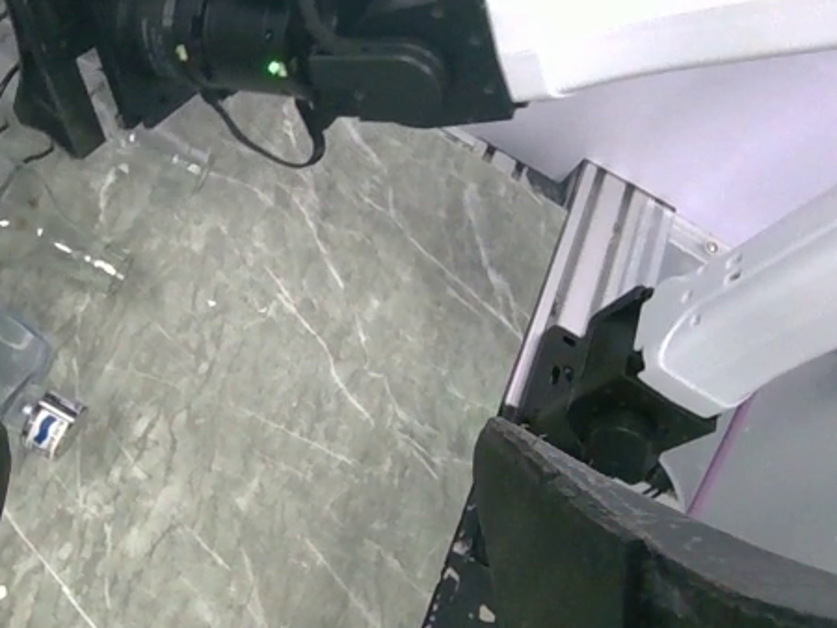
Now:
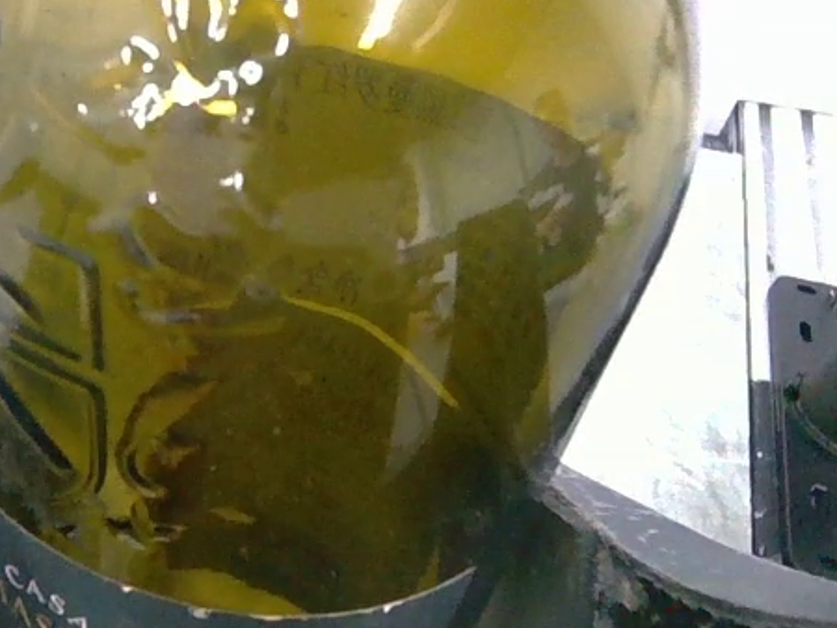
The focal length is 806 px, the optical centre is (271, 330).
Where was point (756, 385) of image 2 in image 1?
[504, 408]
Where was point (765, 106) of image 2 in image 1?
[601, 171]
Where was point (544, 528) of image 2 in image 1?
on the gripper
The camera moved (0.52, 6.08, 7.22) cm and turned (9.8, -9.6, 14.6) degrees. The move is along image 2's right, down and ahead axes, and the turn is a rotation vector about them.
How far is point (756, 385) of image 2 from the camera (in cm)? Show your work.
In image 1: (504, 408)
Lens distortion: small
Without the rotation = (504, 408) rotated by (-9.8, 9.6, -14.6) degrees = (699, 474)
Parallax in y = 474 − 385 = 89 px
Pixels from centre = 474 − 330 = 144 px
Depth = (focal length × move down − pixels from centre × move ahead) / parallax = (806 × 6.08 − 144 × 7.22) / 89 = (4900.48 − 1039.68) / 89 = 3860.8 / 89 = 43.4 cm
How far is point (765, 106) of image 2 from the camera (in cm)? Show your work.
In image 1: (601, 171)
Lens distortion: small
Without the rotation = (601, 171) rotated by (-9.8, 9.6, -14.6) degrees = (720, 203)
Parallax in y = 203 − 106 = 97 px
Pixels from centre = 203 − 330 = -127 px
Depth = (focal length × move down − pixels from centre × move ahead) / parallax = (806 × 6.08 − (-127) × 7.22) / 97 = (4900.48 − (-916.94)) / 97 = 5817.42 / 97 = 60.0 cm
